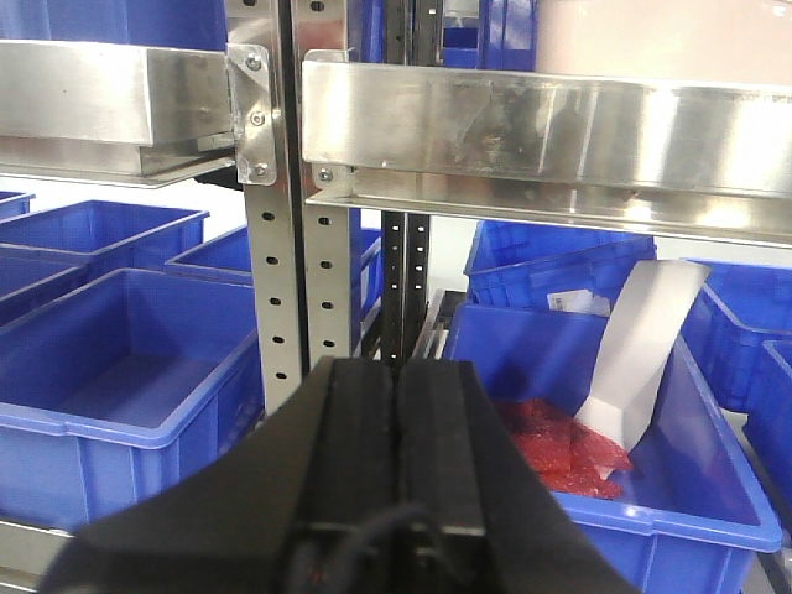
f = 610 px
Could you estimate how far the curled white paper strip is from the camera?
Roughly 35 inches from the viewpoint.
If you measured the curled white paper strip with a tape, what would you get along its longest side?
That's around 11 inches.
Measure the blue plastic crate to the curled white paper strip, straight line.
It's about 14 inches.
